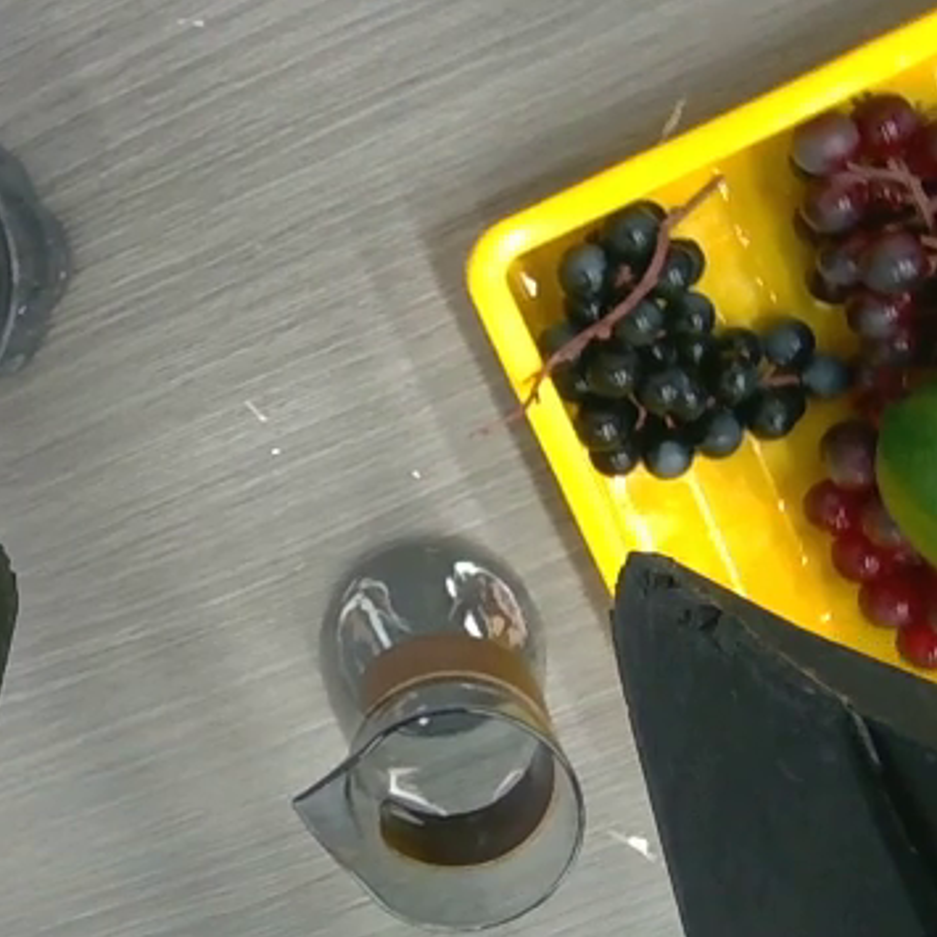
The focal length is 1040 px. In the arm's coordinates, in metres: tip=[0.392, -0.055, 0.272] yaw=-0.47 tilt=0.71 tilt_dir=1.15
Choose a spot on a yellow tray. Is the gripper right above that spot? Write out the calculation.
Yellow tray: pixel (732, 521)
Where the gripper would land: (347, 375)
Error right in the image ≈ 0.150 m
Error up in the image ≈ -0.057 m
Image right, in the arm's axes = (cos(yaw), sin(yaw)) = (cos(-0.47), sin(-0.47)) = (0.892, -0.453)
Image up, in the arm's axes = (-sin(yaw), cos(yaw)) = (0.453, 0.892)
Move = error right · image right + error up · image up = 0.150 · (0.892, -0.453) + (-0.057) · (0.453, 0.892) = (0.108, -0.119) m
New position = tip + move = (0.392, -0.055) + (0.108, -0.119) = (0.500, -0.174) m
Length of the move = √(0.108² + (-0.119)²) = 0.161 m
Lined up (within 0.02 m)? 0.161 ≥ 0.02, so no
